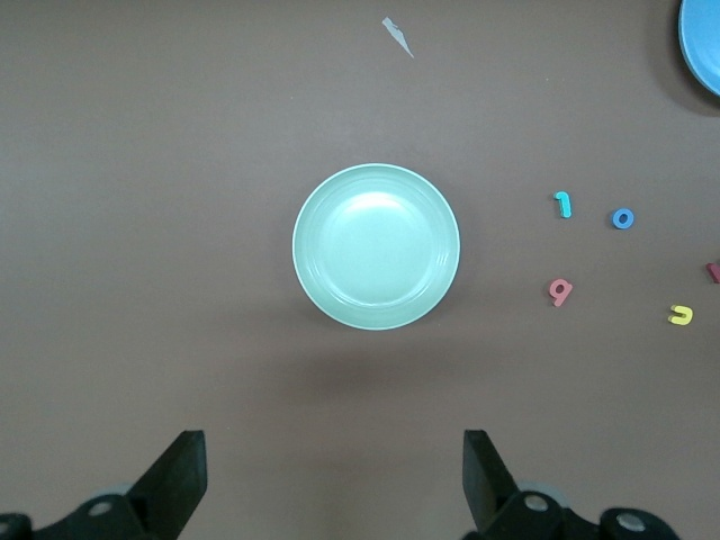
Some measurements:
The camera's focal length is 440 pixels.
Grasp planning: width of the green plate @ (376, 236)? The estimated width of the green plate @ (376, 236) is 19.7 centimeters.
